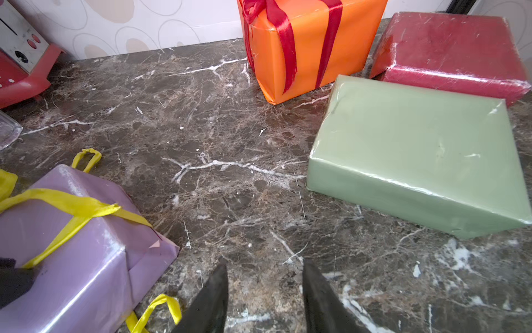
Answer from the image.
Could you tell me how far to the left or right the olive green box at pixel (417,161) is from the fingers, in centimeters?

It's 13.9 cm to the right.

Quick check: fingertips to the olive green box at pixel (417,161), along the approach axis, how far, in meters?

Roughly 0.093 m.

